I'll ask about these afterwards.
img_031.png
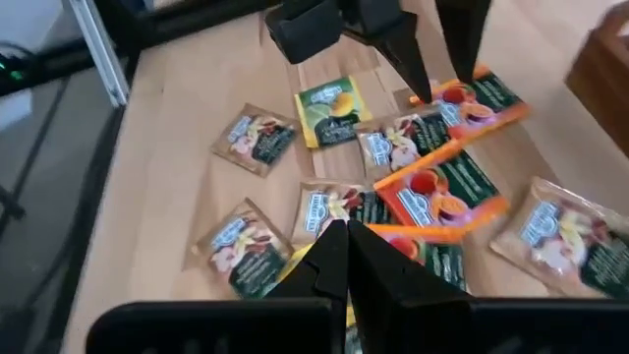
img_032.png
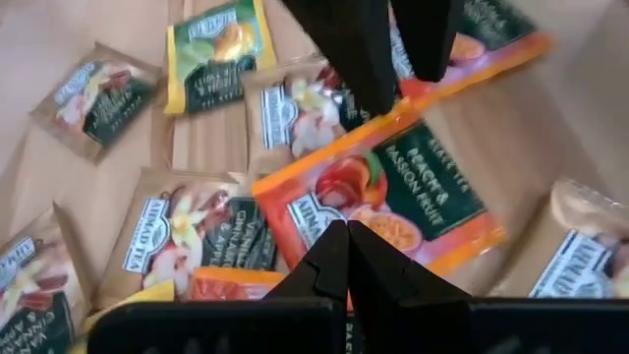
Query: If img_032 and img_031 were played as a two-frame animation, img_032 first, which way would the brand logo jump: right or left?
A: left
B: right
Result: B
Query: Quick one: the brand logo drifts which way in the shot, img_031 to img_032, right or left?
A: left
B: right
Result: A
